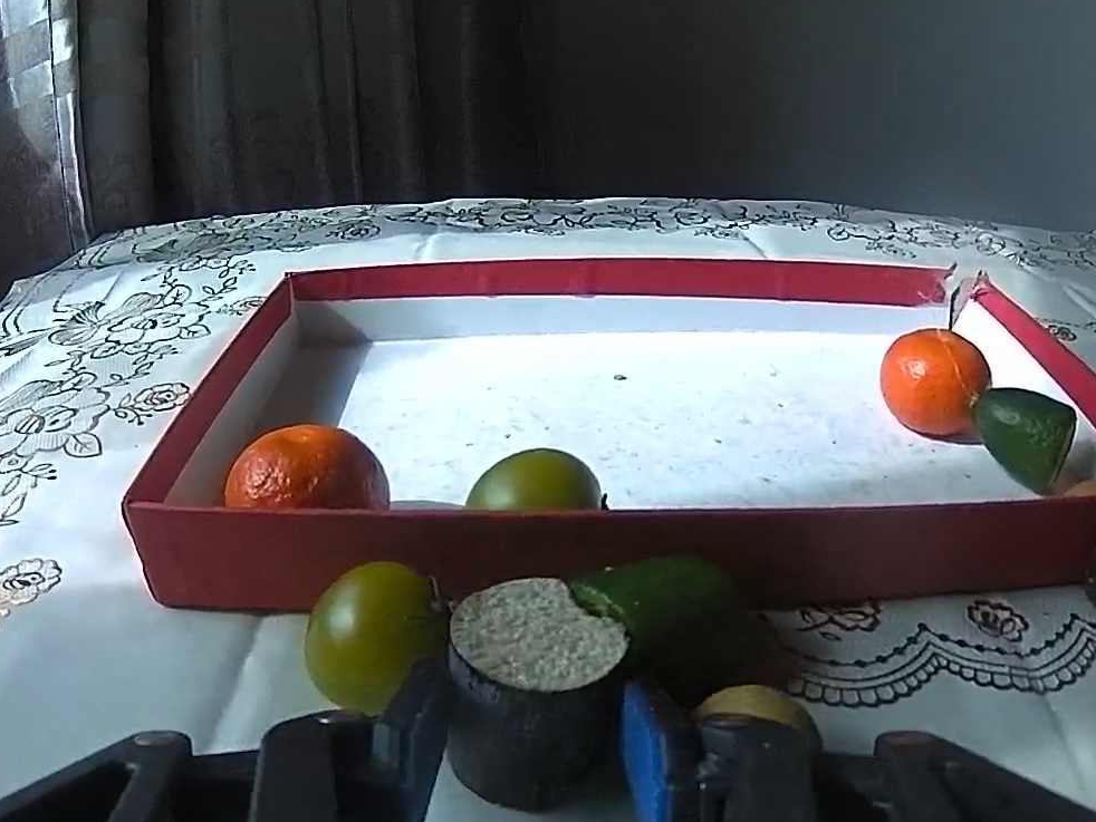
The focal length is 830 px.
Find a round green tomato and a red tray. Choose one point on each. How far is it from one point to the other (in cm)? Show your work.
Round green tomato: pixel (538, 476), depth ~ 20.6 cm
Red tray: pixel (303, 356), depth ~ 34.4 cm
Difference across the image ~ 11.3 cm
Depth difference = 34.4 - 20.6 = 13.8 cm
Distance = sqrt(difference across the image**2 + depth difference**2) = sqrt(11.3**2 + 13.8**2) = 17.8 cm
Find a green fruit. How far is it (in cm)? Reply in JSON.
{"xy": [377, 622], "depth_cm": 16.8}
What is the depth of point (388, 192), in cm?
91.6
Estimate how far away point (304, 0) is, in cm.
70.7
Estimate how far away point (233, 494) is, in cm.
20.1
